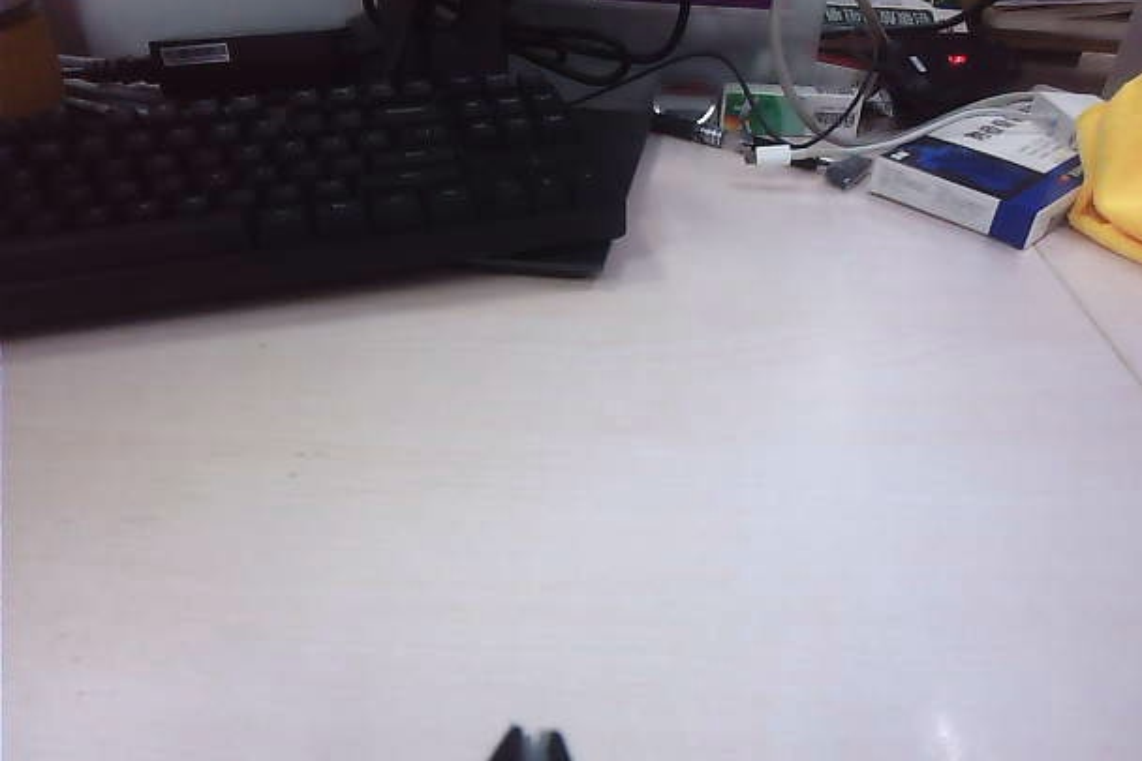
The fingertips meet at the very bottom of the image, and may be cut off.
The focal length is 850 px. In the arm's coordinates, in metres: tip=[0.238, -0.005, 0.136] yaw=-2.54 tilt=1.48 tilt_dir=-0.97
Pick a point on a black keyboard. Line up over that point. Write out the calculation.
Black keyboard: pixel (299, 185)
Going straight down, the gripper lands: below the image
Offset right in the image ≈ -0.137 m
Offset up in the image ≈ 0.317 m
Image right, in the arm's axes = (cos(yaw), sin(yaw)) = (cos(-2.54), sin(-2.54)) = (-0.824, -0.566)
Image up, in the arm's axes = (-sin(yaw), cos(yaw)) = (0.566, -0.824)
Move = offset right × image right + offset up × image up = -0.137 × (-0.824, -0.566) + 0.317 × (0.566, -0.824) = (0.292, -0.184) m
New position = tip + move = (0.238, -0.005) + (0.292, -0.184) = (0.530, -0.189) m
Length of the move = √(0.292² + (-0.184)²) = 0.345 m
Lined up already (within 0.02 m)? 0.345 ≥ 0.02, so no
